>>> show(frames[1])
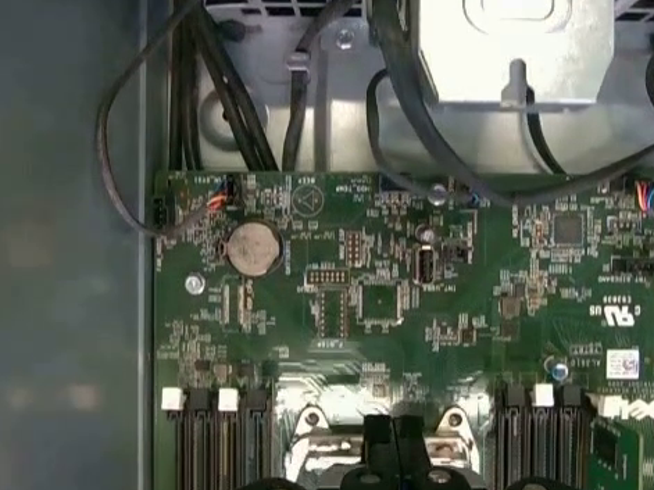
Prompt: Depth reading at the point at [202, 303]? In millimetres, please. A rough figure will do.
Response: It's 220 millimetres away.

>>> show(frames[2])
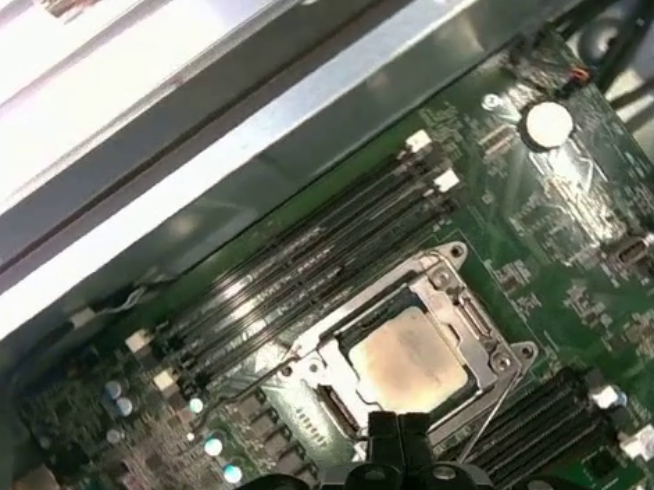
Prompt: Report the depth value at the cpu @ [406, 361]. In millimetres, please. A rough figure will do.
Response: Roughly 242 millimetres.

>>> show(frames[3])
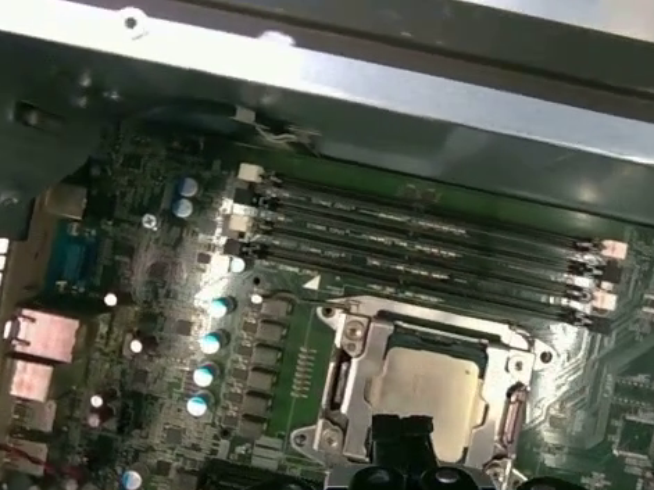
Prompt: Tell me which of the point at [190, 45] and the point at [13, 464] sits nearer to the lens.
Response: I'd say the point at [190, 45].

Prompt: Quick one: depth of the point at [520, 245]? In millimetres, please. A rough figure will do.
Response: The camera is 227 millimetres from the point at [520, 245].

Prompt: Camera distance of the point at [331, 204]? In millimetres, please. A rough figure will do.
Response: It's about 233 millimetres away.

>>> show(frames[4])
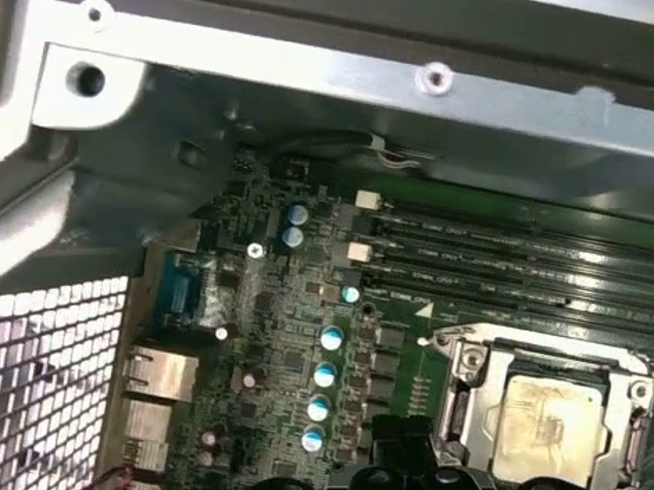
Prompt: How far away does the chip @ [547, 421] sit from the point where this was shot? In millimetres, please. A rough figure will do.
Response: Around 216 millimetres.

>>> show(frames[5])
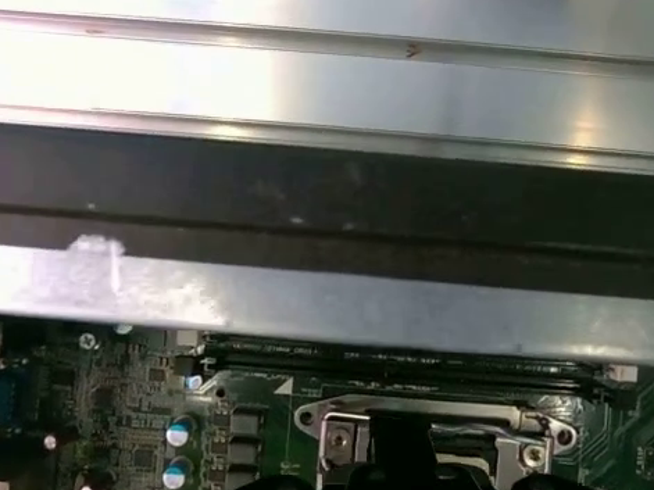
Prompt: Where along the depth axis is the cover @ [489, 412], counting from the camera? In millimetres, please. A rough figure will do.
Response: Approximately 197 millimetres.

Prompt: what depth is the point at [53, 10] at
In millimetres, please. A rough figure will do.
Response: 234 millimetres from the camera.

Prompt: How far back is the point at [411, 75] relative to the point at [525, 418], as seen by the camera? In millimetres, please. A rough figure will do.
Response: 33 millimetres farther.

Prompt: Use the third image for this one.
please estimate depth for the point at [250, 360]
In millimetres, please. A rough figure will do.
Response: About 237 millimetres from the camera.

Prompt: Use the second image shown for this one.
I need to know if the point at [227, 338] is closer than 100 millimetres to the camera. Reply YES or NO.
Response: NO

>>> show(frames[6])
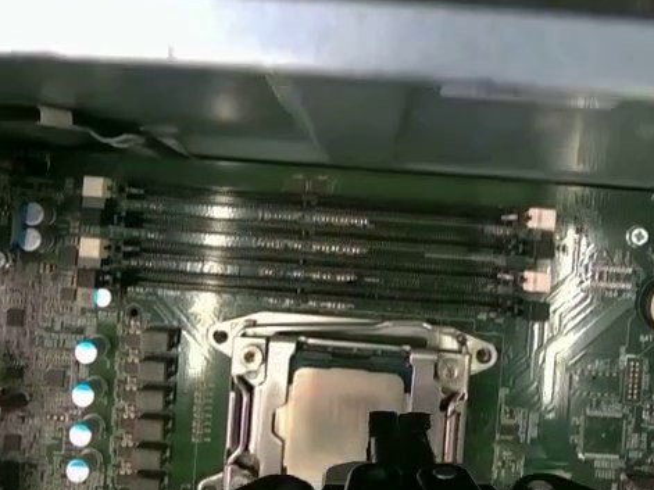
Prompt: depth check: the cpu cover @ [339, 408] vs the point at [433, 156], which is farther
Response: the cpu cover @ [339, 408]

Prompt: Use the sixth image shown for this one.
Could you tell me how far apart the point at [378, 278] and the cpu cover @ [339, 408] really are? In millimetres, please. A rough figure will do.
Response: Estimated: 47 millimetres.

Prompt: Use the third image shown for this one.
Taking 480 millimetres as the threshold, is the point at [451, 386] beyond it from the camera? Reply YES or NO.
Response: NO

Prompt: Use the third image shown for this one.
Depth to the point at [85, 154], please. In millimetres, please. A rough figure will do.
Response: I'd say 192 millimetres.

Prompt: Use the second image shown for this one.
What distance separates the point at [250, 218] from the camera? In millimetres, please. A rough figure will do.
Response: I'd say 248 millimetres.

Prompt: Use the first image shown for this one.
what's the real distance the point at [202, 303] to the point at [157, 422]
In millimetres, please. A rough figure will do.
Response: Somewhere around 49 millimetres.

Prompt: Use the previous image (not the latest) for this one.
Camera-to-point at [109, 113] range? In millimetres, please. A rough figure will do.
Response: Its depth is about 235 millimetres.

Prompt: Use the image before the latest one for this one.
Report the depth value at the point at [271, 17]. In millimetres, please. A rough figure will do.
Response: Close to 229 millimetres.

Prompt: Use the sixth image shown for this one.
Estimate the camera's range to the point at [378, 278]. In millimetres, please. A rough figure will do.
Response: Its depth is about 196 millimetres.

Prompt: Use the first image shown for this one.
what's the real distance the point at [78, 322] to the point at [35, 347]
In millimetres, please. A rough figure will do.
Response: Somewhere around 23 millimetres.

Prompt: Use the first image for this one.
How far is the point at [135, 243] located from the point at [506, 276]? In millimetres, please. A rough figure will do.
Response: Around 142 millimetres.

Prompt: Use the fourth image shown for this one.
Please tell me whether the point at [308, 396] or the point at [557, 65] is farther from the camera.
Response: The point at [308, 396] is farther.

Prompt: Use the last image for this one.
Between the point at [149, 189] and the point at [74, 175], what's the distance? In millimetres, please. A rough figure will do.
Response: Roughly 29 millimetres in a straight line.

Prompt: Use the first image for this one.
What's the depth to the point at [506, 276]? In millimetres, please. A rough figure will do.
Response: It's 213 millimetres away.

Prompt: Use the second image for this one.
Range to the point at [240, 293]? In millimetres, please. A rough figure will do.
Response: I'd say 253 millimetres.

